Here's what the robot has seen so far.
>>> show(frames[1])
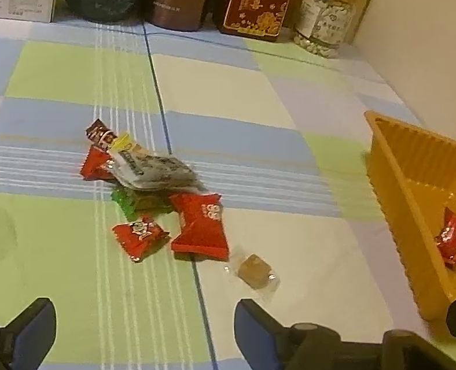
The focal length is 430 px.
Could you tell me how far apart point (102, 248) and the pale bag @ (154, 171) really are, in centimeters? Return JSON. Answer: {"answer_cm": 7.6}
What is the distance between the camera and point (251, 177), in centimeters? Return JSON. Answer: {"answer_cm": 44.9}
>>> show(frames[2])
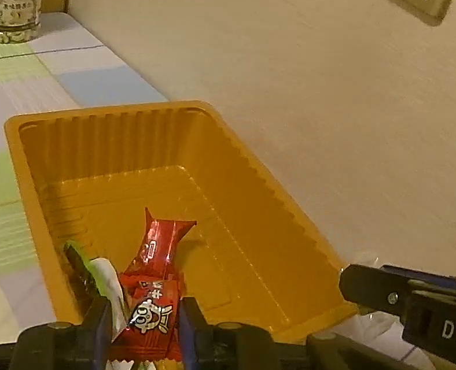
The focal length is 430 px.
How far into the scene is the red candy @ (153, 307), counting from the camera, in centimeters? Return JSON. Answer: {"answer_cm": 14.9}
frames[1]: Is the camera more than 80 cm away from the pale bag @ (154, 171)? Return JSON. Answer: {"answer": false}
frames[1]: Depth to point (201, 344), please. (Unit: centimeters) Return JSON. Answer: {"answer_cm": 29.2}
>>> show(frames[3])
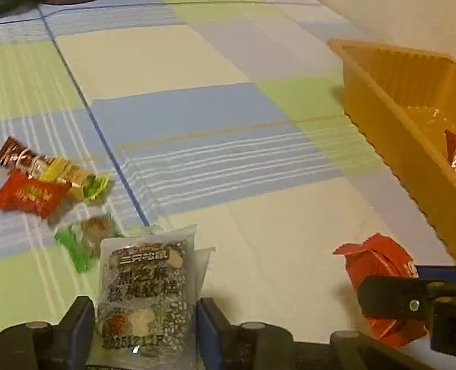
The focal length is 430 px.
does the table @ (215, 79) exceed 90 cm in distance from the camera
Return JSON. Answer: {"answer": false}
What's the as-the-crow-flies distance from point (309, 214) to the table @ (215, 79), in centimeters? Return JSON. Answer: {"answer_cm": 19.0}
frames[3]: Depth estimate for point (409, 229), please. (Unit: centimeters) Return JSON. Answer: {"answer_cm": 33.6}
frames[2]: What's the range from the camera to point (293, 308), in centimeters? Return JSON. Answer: {"answer_cm": 36.0}
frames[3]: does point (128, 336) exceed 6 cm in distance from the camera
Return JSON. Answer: {"answer": true}
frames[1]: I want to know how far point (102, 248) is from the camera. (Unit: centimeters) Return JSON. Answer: {"answer_cm": 32.4}
